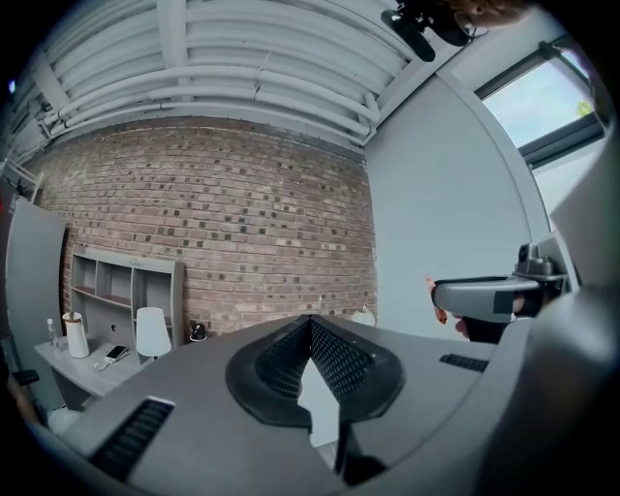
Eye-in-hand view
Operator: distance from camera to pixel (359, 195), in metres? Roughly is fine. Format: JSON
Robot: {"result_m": 1.22}
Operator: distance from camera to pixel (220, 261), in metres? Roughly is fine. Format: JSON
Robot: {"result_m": 0.76}
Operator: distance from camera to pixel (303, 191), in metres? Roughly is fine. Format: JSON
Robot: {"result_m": 1.03}
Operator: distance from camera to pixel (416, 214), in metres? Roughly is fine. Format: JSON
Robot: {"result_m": 0.89}
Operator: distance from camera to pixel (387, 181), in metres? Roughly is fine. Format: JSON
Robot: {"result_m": 1.11}
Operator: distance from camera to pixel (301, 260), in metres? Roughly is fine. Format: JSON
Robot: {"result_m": 0.93}
